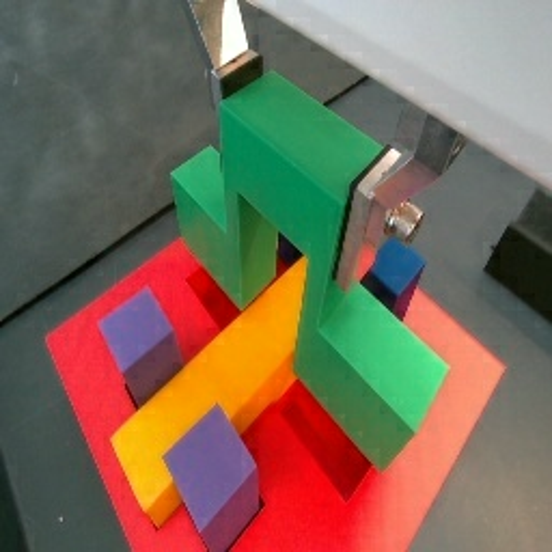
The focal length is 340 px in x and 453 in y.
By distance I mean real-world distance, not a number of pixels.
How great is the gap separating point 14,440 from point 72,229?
15.1 centimetres

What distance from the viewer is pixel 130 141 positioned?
1.180ft

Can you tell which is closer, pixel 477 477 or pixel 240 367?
pixel 240 367

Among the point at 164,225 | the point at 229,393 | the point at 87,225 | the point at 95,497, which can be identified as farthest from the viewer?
the point at 164,225

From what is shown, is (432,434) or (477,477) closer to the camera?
(432,434)

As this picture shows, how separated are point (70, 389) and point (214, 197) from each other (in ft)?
0.447

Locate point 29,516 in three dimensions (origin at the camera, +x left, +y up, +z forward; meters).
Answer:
(0.166, -0.124, 0.232)

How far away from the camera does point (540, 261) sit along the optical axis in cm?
29.8

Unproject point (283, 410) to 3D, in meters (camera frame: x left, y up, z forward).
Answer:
(-0.010, -0.072, 0.244)

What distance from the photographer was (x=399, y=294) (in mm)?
191

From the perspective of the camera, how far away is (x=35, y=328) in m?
0.309

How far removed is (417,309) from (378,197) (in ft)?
0.562

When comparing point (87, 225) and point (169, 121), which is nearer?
point (87, 225)

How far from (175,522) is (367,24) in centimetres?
19.4

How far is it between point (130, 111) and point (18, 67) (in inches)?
3.85

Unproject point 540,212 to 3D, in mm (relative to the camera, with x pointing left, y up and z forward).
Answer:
(-283, 52, 350)

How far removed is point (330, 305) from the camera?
15.3cm

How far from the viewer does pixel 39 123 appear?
31.9 centimetres

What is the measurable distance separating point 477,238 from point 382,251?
0.224m

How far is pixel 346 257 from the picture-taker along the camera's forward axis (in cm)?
12.4

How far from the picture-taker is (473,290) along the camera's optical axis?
0.331 m

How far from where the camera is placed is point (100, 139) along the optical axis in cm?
34.5

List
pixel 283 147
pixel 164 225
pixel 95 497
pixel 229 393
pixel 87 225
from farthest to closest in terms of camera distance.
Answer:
pixel 164 225 → pixel 87 225 → pixel 95 497 → pixel 229 393 → pixel 283 147
